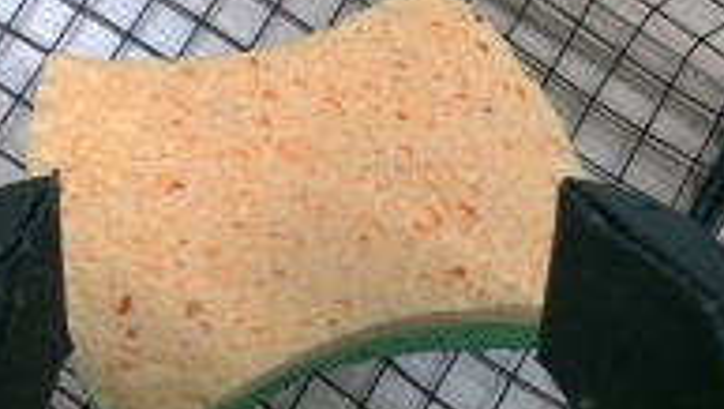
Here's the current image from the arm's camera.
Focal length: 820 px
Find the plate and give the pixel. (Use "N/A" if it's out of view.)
N/A
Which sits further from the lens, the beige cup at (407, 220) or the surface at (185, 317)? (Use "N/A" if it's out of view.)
N/A
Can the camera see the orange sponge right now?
Yes.
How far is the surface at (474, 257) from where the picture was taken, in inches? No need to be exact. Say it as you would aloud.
Six inches.
